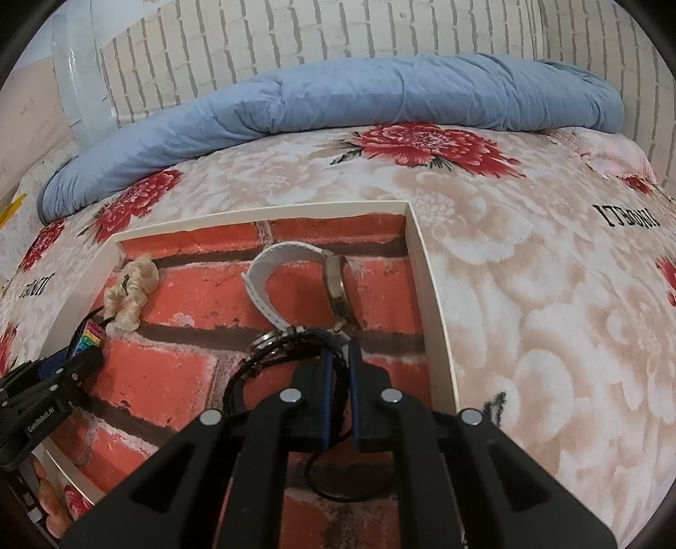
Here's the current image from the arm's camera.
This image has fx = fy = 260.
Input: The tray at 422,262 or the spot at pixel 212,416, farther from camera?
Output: The tray at 422,262
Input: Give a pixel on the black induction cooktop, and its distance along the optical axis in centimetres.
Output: I'd need a view that shows the black induction cooktop, and this one doesn't.
